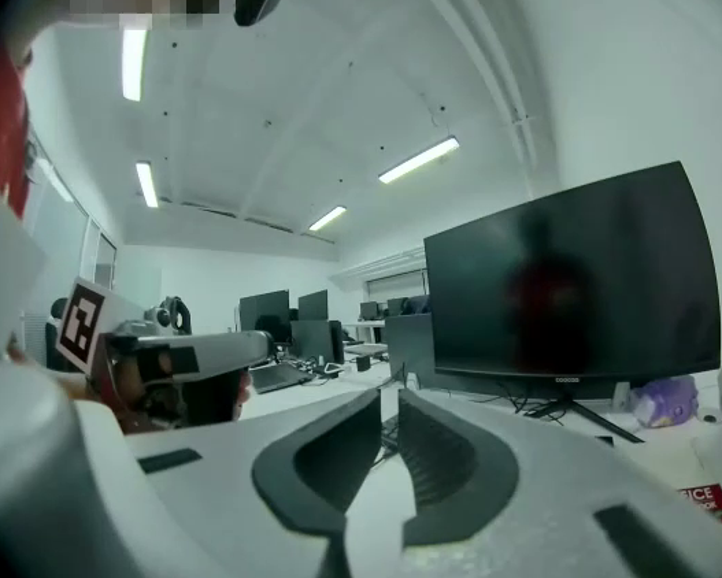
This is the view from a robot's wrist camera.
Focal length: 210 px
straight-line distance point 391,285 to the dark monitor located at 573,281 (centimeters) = 485
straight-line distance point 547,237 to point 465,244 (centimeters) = 18
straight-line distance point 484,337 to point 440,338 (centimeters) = 12
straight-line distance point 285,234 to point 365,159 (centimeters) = 299
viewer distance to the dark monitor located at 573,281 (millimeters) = 249
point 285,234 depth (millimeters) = 5135
